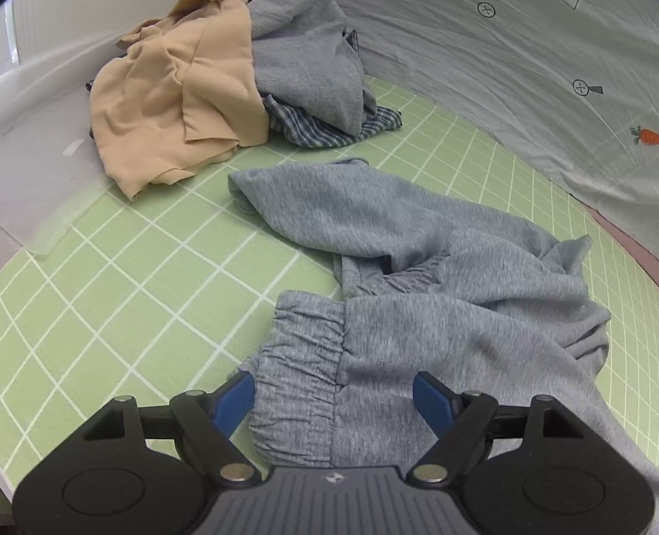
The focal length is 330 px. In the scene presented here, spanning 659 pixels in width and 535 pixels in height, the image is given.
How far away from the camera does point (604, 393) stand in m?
0.219

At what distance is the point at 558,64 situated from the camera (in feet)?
1.093

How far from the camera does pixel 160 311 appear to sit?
0.193 metres

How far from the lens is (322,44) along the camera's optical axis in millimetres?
301

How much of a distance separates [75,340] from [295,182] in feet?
0.631

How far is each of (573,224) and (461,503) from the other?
0.487 metres

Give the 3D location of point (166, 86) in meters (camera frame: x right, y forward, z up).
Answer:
(-0.148, 0.240, 0.170)

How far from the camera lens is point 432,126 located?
1.395 feet

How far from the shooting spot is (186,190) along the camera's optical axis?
0.845 ft

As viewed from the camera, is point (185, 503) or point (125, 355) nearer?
point (185, 503)

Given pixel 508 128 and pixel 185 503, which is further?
pixel 508 128

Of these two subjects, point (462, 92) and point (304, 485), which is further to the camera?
point (462, 92)

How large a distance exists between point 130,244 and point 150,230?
0.065ft

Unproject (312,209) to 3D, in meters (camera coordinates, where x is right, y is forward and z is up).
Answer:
(-0.012, 0.237, 0.042)

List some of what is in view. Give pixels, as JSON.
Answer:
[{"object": "elastic waistband", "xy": [306, 371]}, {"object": "grey sweatpants", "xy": [422, 288]}]

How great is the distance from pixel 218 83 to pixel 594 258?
0.502 m

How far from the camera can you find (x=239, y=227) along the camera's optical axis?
0.805 feet

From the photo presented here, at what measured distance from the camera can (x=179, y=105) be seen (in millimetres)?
256
